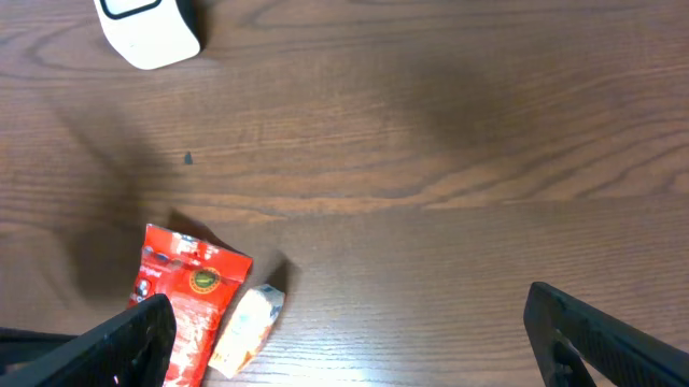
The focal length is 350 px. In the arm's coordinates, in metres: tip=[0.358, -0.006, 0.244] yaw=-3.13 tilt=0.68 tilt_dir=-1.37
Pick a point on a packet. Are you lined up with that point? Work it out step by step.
Packet: at (195, 272)
Spot straight below the gripper: (383, 289)
Offset right in the picture ≈ -0.184 m
Offset up in the picture ≈ 0.015 m
Picture right, in the arm's axes = (cos(yaw), sin(yaw)) = (cos(-3.13), sin(-3.13)) = (-1.000, -0.012)
Picture up, in the arm's axes = (-sin(yaw), cos(yaw)) = (0.012, -1.000)
Move = offset right × picture right + offset up × picture up = -0.184 × (-1.000, -0.012) + 0.015 × (0.012, -1.000) = (0.184, -0.013) m
Target = tip + move = (0.358, -0.006) + (0.184, -0.013) = (0.542, -0.019) m
Distance to move = √(0.184² + (-0.013)²) = 0.184 m
Lined up (within 0.02 m)? 0.184 ≥ 0.02, so no
